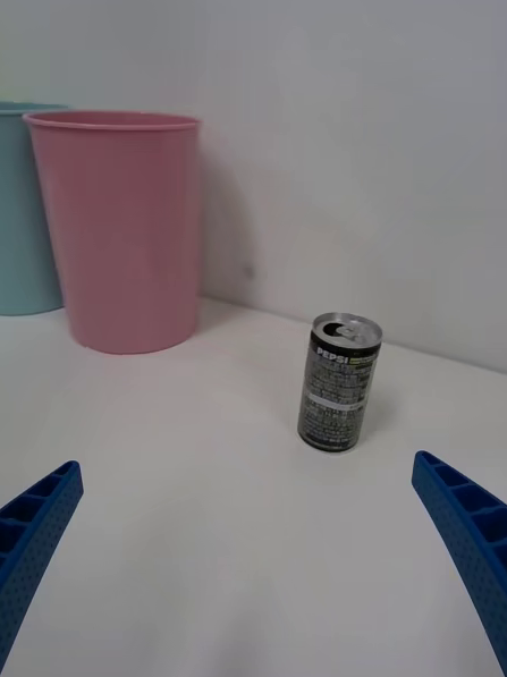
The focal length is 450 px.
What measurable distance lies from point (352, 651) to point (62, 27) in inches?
26.18

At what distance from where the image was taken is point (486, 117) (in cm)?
39.9

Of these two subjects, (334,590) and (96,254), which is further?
(96,254)

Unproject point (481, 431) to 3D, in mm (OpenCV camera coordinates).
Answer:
(203, 83, 396)

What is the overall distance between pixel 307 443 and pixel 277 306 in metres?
0.24

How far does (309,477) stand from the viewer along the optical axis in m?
0.34

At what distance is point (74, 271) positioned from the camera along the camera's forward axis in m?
0.43

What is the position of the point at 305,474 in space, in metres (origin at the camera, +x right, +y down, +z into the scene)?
(0.040, 0.104, 0.339)

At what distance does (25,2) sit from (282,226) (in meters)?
0.41

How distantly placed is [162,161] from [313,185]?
0.578 feet

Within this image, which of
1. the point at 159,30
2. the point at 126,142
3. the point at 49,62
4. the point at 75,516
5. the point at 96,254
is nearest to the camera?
the point at 75,516

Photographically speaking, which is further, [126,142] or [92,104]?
[92,104]

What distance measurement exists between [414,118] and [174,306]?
0.30 metres

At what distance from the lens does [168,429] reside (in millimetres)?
373

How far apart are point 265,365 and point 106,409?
0.17m

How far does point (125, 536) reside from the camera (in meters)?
0.28

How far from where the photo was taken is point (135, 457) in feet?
1.12

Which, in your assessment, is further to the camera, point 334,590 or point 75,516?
point 75,516

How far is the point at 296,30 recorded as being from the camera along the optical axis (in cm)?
42.7

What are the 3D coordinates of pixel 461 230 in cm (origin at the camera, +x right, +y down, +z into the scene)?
(20.7, -10.8, 44.7)

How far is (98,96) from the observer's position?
1.769ft

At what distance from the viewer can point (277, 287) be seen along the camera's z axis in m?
0.56

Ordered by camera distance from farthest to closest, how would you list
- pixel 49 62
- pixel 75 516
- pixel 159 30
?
pixel 49 62, pixel 159 30, pixel 75 516
